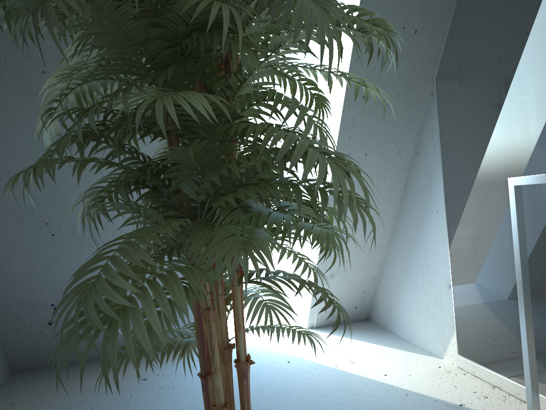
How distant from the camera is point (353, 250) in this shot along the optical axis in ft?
9.15

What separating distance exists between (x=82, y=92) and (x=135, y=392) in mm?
1591

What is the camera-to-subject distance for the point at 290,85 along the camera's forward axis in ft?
4.44

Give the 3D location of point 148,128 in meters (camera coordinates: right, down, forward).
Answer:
(-0.29, -0.18, 1.10)

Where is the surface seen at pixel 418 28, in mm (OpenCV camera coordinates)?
(635, -770, 2067)

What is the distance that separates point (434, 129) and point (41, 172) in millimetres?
1829

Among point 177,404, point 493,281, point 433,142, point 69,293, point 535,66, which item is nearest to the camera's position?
point 69,293

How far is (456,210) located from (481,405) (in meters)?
0.82

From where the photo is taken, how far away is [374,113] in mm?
2271

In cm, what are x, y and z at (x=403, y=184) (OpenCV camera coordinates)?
(71, -11, 258)

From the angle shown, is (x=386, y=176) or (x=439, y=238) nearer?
(x=439, y=238)

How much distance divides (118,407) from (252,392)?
0.60 meters

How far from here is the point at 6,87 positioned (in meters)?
1.82

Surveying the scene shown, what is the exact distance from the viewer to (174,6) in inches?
32.0

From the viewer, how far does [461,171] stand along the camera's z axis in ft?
6.85

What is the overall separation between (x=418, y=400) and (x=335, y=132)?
125 centimetres

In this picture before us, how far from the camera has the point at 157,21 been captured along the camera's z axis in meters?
0.94

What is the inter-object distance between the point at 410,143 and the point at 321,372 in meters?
1.23

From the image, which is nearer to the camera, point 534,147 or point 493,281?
point 534,147

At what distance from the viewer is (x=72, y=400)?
87.6 inches

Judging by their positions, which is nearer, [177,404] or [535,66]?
[535,66]

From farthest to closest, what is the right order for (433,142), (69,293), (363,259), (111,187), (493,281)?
(363,259), (433,142), (493,281), (111,187), (69,293)

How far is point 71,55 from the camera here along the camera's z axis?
1306 mm
